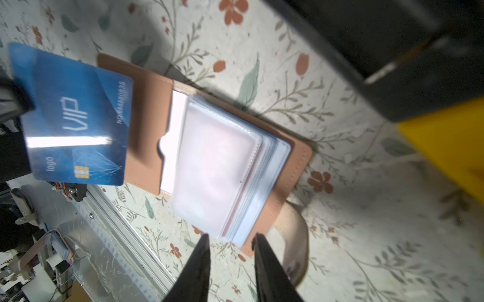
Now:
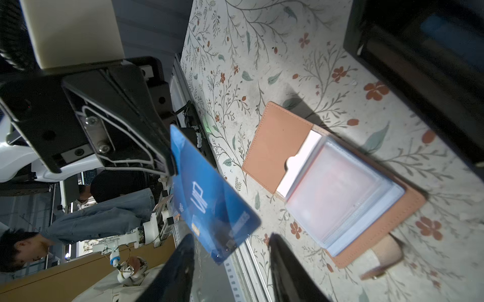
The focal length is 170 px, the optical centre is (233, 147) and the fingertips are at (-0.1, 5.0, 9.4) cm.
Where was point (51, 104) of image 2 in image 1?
out of view
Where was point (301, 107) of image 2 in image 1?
[155, 58]
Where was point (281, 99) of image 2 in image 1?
[126, 53]
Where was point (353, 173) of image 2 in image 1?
[230, 139]
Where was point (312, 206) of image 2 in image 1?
[201, 197]
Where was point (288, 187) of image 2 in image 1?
[172, 180]
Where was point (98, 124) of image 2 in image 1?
out of view
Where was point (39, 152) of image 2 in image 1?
out of view
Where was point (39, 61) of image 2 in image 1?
out of view
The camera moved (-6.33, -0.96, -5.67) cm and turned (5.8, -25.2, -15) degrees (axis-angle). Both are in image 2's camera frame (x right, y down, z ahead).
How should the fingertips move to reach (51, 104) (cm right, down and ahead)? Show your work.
In image 1: out of view, so can't triangulate
Depth ~ 10.5 cm
Right of the camera ~ -11.3 cm
Down from the camera ~ -2.5 cm
Offset = (right, down, depth) - fingertips = (-11.3, -2.5, 10.5) - (-0.1, 5.0, 9.4) = (-11.2, -7.5, 1.1) cm
If I closed now, would that point be between the fingertips? no
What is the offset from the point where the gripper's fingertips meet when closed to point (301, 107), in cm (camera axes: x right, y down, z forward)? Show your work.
In image 1: (155, 58)
Lens distortion: small
Corrected for the turn = (155, 58) rotated by (-5.8, 25.2, 15) degrees = (256, 78)
Parallax in x = 256 - 301 = -45 px
Pixels from centre = 256 - 233 = 23 px
Depth = (focal length * move right - pixels from centre * move ahead) / parallax = (170 * (-6.33) - 23 * (-5.67)) / (-45) = (-1076.1 - (-130.41)) / (-45) = -945.69 / (-45) = 21.0 cm
Right of the camera ~ 8.5 cm
Down from the camera ~ -4.7 cm
Offset = (right, down, depth) - fingertips = (8.5, -4.7, 21.0) - (-0.1, 5.0, 9.4) = (8.6, -9.7, 11.6) cm
If I closed now, would that point be between the fingertips? no
